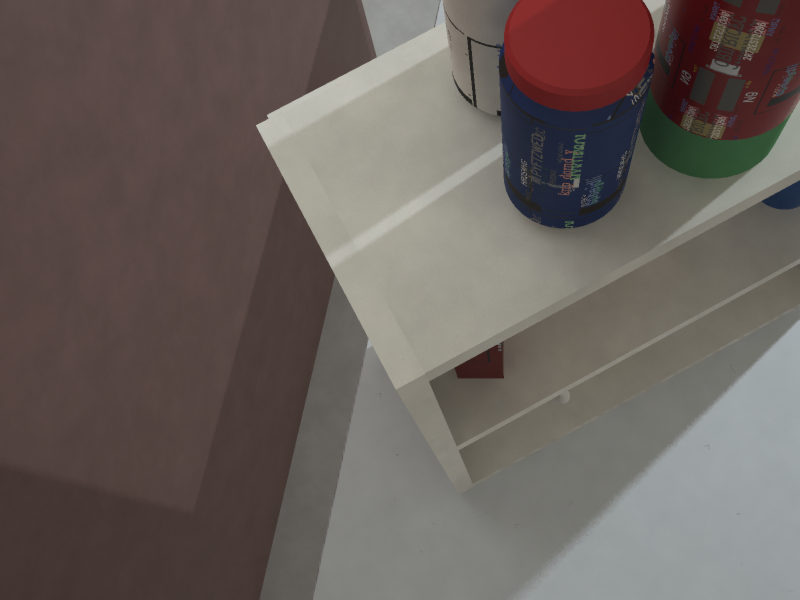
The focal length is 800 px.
Query: Not the pixel distance, the real one: how far is the spot at pixel (564,361) from the jar at pixel (572,104), in meters?
Result: ~0.343 meters
Query: Not the pixel distance, the real one: how far is the spot at pixel (678,369) from the spot at pixel (783,165), in meters?
Result: ~0.445 meters
Query: Not the pixel distance, the real one: how far is the spot at pixel (516,589) from the spot at pixel (754,498), in meters?
Result: ~0.257 meters
Query: Not the pixel distance, the real one: how far is the spot at pixel (553,191) from the spot at pixel (481,338), in meters?
Result: ~0.086 meters
Query: What's the range from the camera to the jar at pixel (572,104), in meters?
Result: The jar at pixel (572,104) sits about 0.332 meters away.
Query: What is the depth value of the spot at pixel (481,338), in meters?
Result: The camera is 0.428 meters from the spot at pixel (481,338).
Query: From this vantage point, how far off is the spot at pixel (678,369), in meters?
Result: The camera is 0.849 meters from the spot at pixel (678,369).
